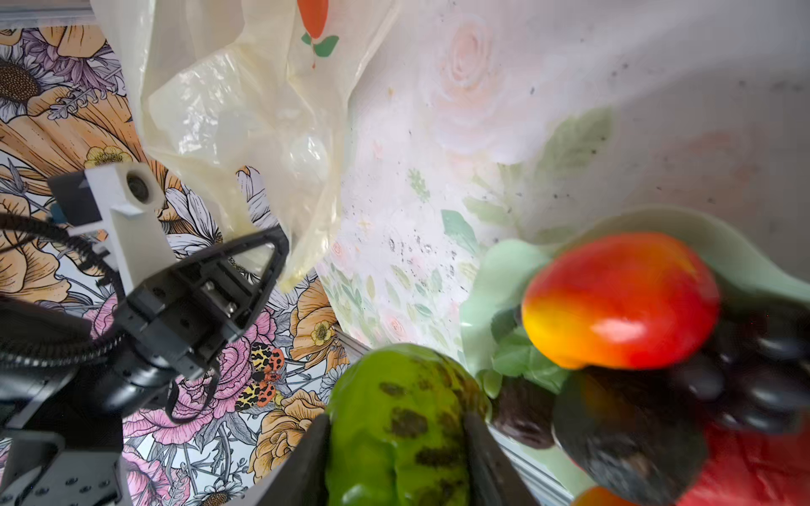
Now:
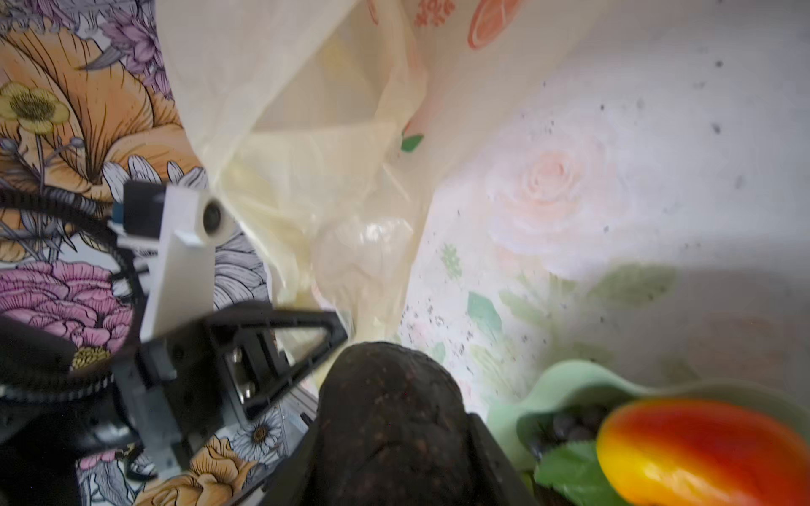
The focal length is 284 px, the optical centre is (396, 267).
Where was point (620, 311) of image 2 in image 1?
[570, 180]
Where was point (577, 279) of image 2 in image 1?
[522, 160]
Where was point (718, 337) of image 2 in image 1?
[675, 172]
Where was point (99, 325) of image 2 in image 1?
hidden
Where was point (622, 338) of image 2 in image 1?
[580, 210]
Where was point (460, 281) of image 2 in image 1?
[431, 201]
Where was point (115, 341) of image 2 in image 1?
hidden
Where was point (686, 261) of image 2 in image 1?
[618, 92]
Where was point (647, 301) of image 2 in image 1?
[592, 158]
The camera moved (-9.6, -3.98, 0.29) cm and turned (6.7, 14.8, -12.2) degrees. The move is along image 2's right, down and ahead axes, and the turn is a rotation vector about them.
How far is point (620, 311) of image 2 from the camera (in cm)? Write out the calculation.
Match in image 1: (570, 180)
Lens distortion: small
With the camera's turn undone = (570, 180) rotated by (-6.7, -14.8, 12.2) degrees = (488, 249)
Disparity in x = 488 - 620 = -132 px
Pixels from centre = 488 - 396 = 92 px
Depth = (focal length × move right - pixels from centre × move ahead) / disparity = (284 × (-9.6) - 92 × 0.29) / (-132) = (-2726.4 - 26.68) / (-132) = -2753.08 / (-132) = 20.9 cm
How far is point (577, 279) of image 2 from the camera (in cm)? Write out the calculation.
Match in image 1: (522, 160)
Lens distortion: small
With the camera's turn undone = (522, 160) rotated by (-6.7, -14.8, 12.2) degrees = (453, 222)
Disparity in x = 453 - 577 = -124 px
Pixels from centre = 453 - 396 = 57 px
Depth = (focal length × move right - pixels from centre × move ahead) / disparity = (284 × (-9.6) - 57 × 0.29) / (-124) = (-2726.4 - 16.53) / (-124) = -2742.93 / (-124) = 22.1 cm
